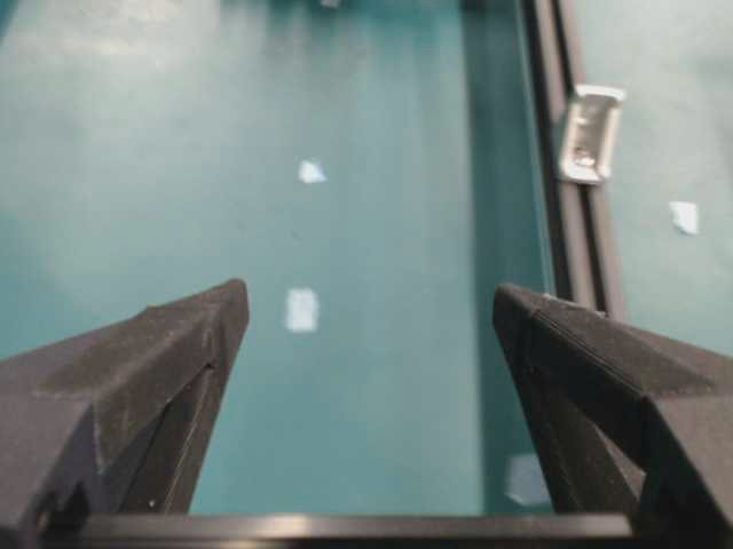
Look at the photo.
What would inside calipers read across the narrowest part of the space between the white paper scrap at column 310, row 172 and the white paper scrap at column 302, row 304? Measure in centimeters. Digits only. 6
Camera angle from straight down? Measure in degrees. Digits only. 32
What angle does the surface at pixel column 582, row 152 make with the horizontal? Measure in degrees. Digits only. 7
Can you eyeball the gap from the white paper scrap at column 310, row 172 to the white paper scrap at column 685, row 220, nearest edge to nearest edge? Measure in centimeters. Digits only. 16
